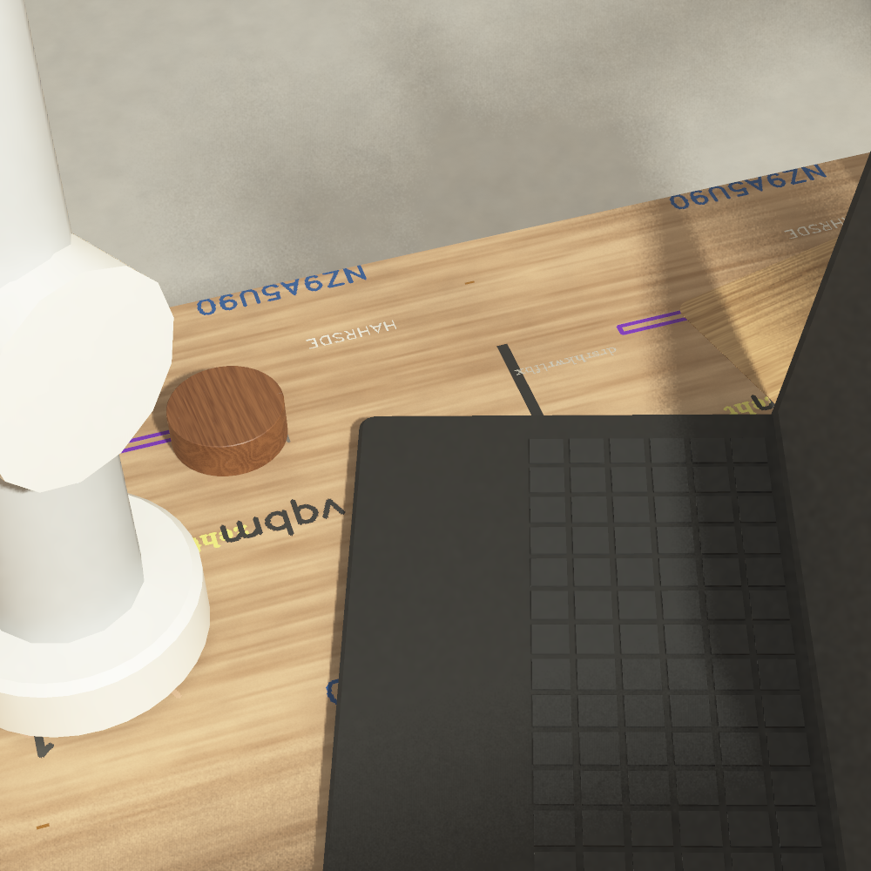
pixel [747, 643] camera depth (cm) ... 79
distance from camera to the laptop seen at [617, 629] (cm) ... 80
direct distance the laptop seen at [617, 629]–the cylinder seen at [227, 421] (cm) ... 22
